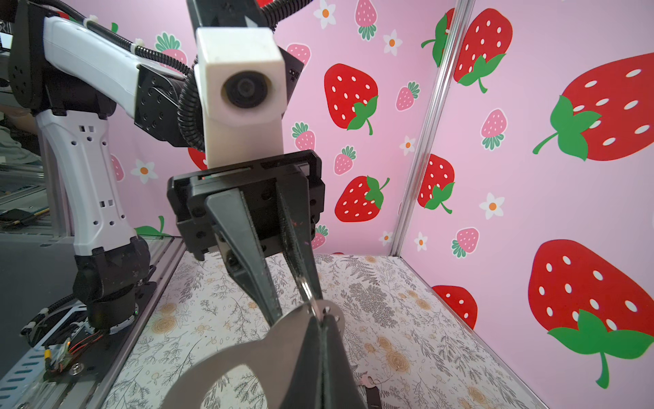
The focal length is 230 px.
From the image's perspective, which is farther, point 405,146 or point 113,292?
point 405,146

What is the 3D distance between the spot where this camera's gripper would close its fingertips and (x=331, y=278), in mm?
588

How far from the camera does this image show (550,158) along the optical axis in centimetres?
48.0

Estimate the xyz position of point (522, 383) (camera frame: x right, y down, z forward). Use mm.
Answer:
(401, 348, 459)

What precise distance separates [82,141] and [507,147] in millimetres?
831

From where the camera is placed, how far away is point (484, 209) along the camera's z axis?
0.604m

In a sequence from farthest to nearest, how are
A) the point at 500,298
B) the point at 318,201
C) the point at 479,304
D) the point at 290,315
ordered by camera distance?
1. the point at 479,304
2. the point at 500,298
3. the point at 318,201
4. the point at 290,315

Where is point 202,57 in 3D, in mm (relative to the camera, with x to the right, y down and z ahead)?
(-48, -53, 91)

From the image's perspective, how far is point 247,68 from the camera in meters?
0.096

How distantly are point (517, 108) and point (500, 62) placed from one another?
139 mm

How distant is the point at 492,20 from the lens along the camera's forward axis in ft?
2.057

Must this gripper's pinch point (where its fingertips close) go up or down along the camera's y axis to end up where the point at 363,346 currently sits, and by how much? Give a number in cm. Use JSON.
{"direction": "down", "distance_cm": 23.1}

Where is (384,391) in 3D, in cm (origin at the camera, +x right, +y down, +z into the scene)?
(10.4, 30.8, 39.1)

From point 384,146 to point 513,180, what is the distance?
366 millimetres

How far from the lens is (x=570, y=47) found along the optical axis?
465 millimetres

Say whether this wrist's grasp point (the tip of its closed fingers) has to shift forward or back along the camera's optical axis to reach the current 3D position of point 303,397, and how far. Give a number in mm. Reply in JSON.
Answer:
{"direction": "back", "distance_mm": 36}

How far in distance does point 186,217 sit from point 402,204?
0.809 metres

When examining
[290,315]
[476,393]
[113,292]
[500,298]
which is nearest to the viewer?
[290,315]

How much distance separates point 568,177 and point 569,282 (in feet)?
0.620

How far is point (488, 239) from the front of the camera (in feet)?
1.918

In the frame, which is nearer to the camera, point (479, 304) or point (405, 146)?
point (479, 304)

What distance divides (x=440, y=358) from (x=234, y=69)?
23.39 inches

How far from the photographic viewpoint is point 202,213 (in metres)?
0.138

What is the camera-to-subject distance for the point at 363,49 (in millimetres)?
681

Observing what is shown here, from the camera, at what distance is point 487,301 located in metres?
0.573

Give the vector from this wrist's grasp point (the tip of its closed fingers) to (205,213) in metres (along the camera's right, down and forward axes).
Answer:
(-0.068, -0.043, 0.041)

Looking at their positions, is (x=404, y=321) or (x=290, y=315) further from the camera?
(x=404, y=321)
